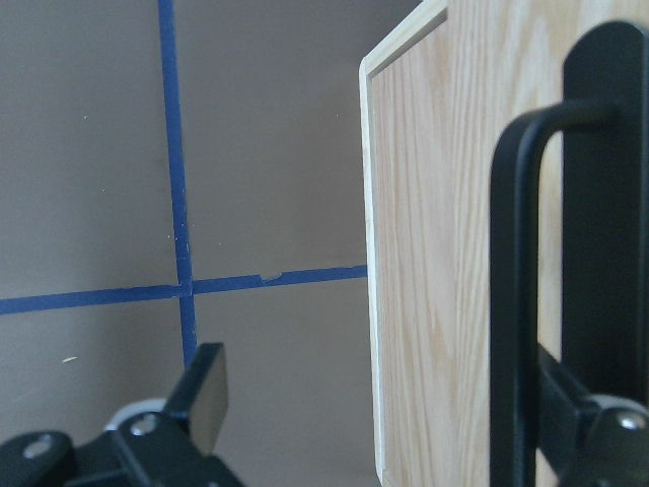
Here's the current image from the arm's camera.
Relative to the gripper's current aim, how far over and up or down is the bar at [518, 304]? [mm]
Move 38 mm to the right and 29 mm up.
